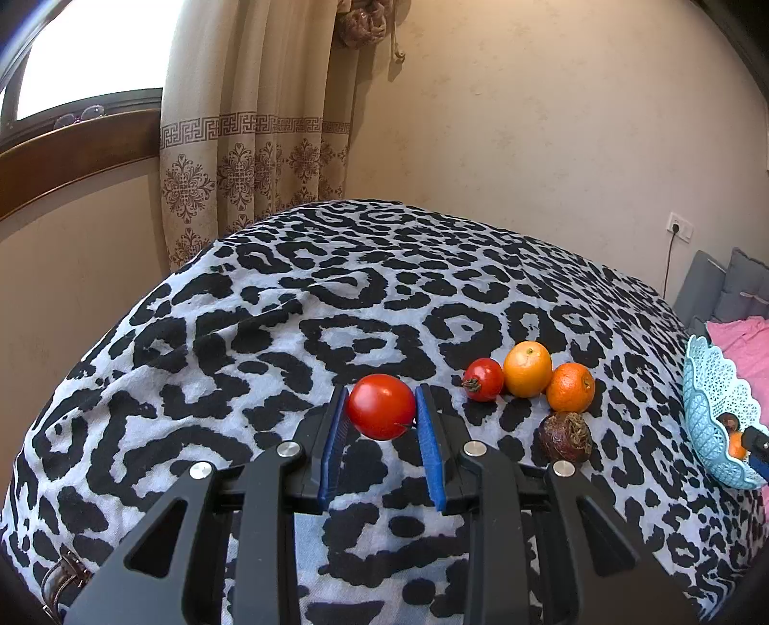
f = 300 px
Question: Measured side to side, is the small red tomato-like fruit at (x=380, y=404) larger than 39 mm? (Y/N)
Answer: N

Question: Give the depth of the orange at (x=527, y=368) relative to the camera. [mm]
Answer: about 178 mm

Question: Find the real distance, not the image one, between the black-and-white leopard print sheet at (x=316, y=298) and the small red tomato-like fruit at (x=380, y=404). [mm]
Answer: about 144 mm

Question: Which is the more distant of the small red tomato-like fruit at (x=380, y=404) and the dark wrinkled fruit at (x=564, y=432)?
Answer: the dark wrinkled fruit

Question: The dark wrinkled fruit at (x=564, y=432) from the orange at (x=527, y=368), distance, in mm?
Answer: about 51 mm

